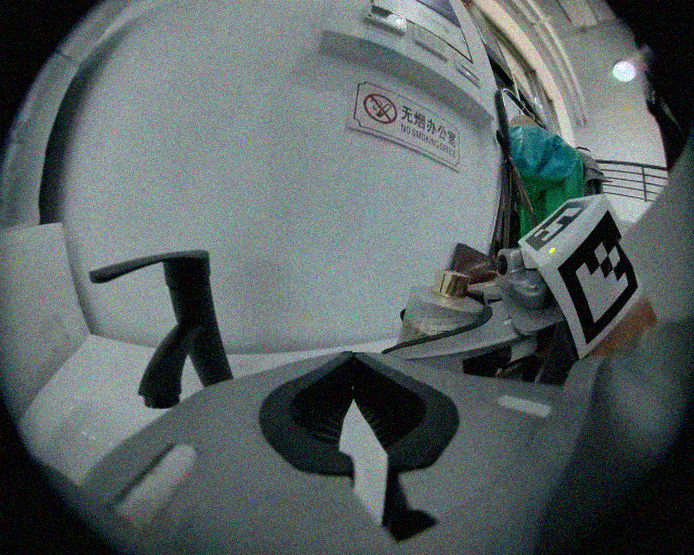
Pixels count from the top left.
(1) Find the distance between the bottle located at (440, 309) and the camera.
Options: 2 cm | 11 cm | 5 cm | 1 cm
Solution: 11 cm
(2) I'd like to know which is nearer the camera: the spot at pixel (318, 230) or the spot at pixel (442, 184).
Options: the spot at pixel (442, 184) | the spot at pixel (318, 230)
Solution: the spot at pixel (318, 230)
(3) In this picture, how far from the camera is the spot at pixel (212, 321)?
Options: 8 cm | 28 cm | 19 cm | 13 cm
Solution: 13 cm
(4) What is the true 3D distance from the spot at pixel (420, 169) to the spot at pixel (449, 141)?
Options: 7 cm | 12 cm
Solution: 12 cm
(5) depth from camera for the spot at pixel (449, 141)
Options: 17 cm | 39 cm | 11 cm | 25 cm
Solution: 25 cm
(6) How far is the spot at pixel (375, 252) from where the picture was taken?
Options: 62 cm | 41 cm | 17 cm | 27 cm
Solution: 27 cm
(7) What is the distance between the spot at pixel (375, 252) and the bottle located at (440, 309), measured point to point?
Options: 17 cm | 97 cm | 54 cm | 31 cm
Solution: 17 cm
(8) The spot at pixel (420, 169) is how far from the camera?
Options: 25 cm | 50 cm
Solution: 25 cm
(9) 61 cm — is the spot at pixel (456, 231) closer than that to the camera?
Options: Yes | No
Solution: Yes
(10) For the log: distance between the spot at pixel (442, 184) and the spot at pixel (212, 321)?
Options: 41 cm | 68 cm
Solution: 41 cm
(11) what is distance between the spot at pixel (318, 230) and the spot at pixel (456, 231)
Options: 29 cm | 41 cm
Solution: 29 cm
